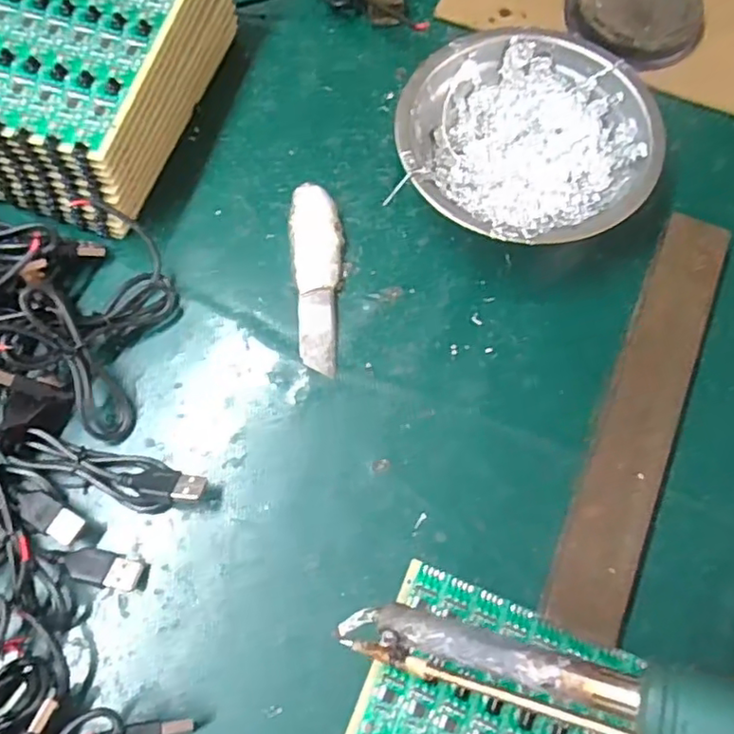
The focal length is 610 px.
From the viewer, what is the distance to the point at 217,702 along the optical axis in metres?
0.258

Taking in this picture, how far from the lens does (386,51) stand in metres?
0.366

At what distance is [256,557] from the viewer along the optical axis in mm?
276

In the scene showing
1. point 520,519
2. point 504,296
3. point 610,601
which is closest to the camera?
point 610,601

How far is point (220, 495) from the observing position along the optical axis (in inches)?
11.13

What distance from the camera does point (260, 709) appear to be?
0.849ft

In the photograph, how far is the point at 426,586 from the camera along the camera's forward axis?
0.267 meters

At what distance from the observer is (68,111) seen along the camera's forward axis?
0.282m

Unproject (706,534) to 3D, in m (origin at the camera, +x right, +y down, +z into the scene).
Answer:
(0.149, 0.073, 0.269)

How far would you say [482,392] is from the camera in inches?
11.68

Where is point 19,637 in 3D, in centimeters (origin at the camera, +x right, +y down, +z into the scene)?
(-14.8, 11.5, 26.1)

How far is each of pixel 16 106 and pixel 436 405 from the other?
0.781ft

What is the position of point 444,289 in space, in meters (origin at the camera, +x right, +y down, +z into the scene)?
(0.040, -0.040, 0.315)

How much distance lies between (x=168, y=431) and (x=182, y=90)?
18.8 centimetres

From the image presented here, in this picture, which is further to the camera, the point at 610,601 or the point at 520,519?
the point at 520,519

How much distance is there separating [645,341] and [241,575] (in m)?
0.213

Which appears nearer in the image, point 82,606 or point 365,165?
point 82,606

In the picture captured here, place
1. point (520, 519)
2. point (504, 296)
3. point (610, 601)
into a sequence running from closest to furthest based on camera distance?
point (610, 601)
point (520, 519)
point (504, 296)

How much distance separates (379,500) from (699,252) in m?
0.196

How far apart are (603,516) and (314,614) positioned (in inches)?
5.21

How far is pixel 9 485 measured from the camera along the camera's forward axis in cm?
27.6

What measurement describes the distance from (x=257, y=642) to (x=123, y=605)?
0.060 meters

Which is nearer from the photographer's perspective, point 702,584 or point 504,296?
point 702,584
